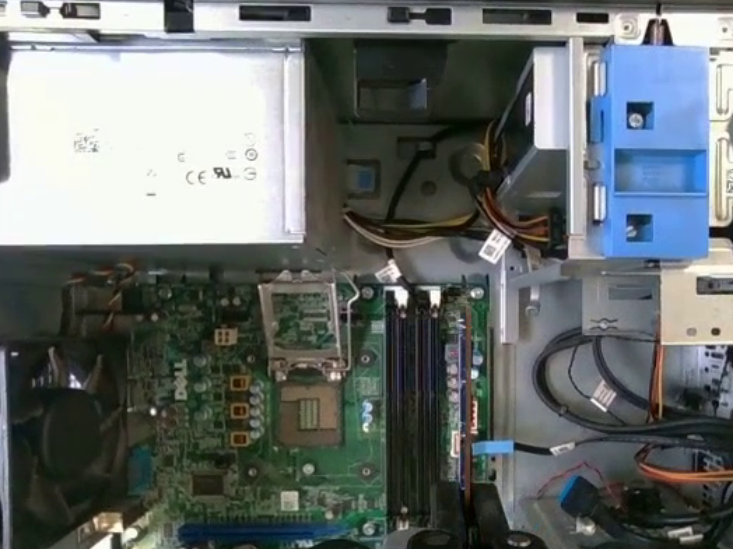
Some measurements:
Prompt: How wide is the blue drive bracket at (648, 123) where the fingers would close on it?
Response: That'd be about 43 millimetres.

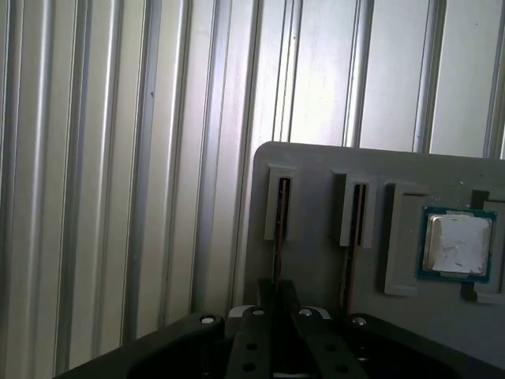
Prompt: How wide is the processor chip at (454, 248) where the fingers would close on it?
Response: That'd be about 34 millimetres.

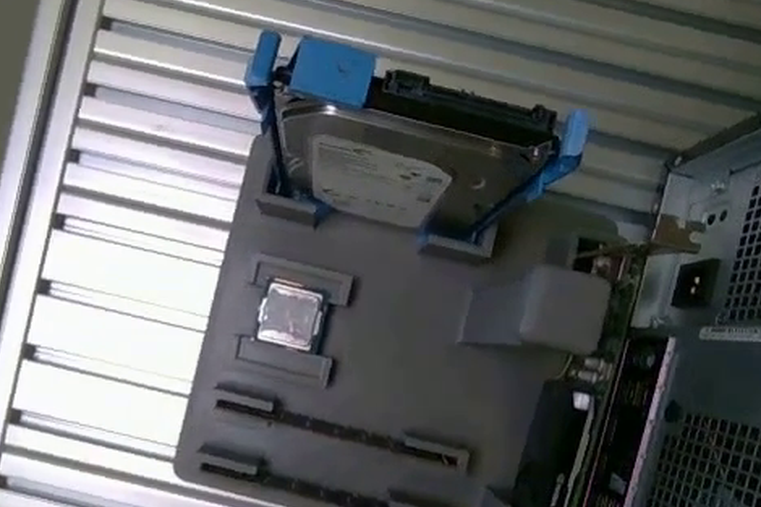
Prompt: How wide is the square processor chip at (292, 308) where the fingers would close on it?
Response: That'd be about 35 millimetres.

